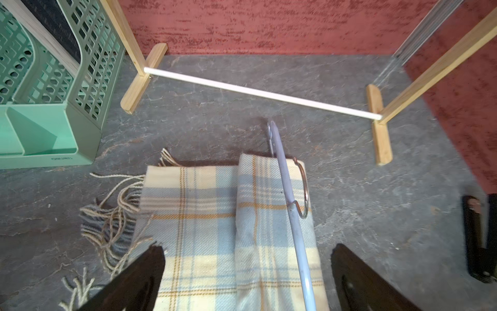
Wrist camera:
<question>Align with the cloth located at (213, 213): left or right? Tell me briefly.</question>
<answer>Easy: left.</answer>
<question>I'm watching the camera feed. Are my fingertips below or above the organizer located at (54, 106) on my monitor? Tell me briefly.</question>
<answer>In the camera image, the fingertips are below the organizer located at (54, 106).</answer>
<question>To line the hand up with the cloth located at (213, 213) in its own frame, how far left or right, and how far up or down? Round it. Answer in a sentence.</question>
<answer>Move the gripper 6 cm to the left and 14 cm down.</answer>
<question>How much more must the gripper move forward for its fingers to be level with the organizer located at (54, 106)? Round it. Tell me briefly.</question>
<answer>About 23 cm along the axis.</answer>
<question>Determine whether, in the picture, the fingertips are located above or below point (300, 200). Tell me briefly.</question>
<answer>The fingertips appear below point (300, 200) in the picture.</answer>
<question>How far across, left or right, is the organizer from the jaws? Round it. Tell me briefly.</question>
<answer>Something like 32 cm to the left.</answer>
